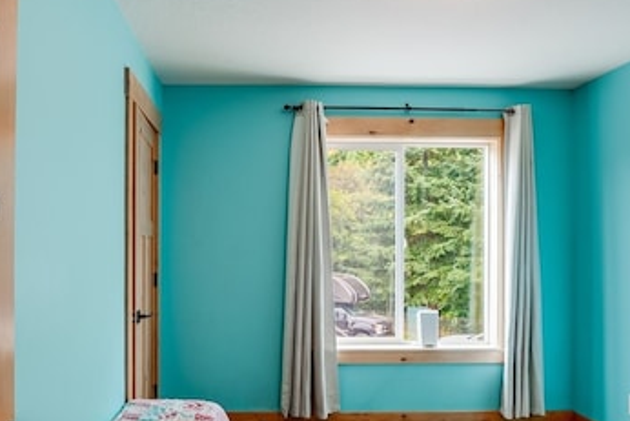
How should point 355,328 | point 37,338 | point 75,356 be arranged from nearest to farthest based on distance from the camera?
1. point 37,338
2. point 75,356
3. point 355,328

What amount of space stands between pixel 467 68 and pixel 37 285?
3118mm

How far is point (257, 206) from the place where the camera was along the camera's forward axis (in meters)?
3.90

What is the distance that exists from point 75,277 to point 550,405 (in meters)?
3.62

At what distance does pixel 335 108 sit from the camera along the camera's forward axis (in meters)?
4.03

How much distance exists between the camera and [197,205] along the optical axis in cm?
384

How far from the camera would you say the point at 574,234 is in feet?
13.8

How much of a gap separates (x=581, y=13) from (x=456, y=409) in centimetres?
267

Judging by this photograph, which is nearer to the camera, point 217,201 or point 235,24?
point 235,24

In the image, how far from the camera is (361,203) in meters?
4.12

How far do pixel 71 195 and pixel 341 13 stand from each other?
1662 millimetres

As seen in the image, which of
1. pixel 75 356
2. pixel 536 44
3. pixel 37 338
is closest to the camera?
pixel 37 338

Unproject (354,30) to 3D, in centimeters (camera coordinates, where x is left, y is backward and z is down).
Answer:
(-19, -300, -96)

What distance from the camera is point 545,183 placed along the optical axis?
165 inches

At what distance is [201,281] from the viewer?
150 inches

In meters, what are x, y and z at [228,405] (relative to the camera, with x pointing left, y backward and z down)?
(0.64, -3.74, 1.42)

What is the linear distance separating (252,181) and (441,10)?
1.72 meters

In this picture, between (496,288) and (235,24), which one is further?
(496,288)

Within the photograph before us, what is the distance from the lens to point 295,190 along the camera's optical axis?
3.84m

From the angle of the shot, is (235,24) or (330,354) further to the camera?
(330,354)

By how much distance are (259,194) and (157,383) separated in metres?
1.51

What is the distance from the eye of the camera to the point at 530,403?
3941 mm

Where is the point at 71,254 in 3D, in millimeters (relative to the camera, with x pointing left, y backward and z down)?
(860, -1788, 155)
